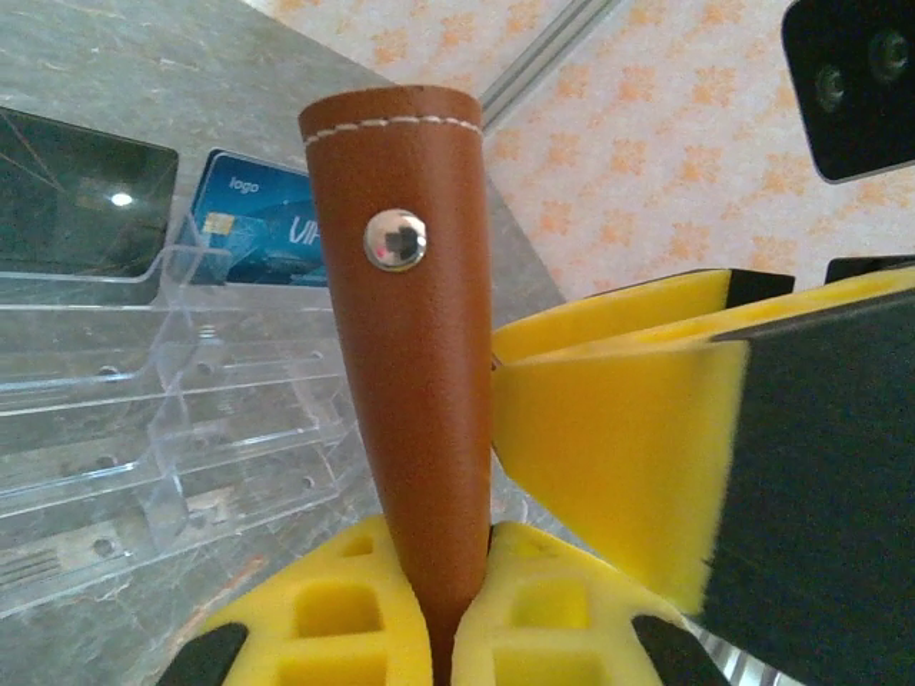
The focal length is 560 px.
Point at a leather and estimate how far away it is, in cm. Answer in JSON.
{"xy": [415, 327], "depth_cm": 6.1}
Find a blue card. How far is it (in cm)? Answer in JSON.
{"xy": [252, 210], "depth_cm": 21.8}
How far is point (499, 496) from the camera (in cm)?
40.1
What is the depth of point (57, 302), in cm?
17.8
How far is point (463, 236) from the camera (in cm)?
6.2
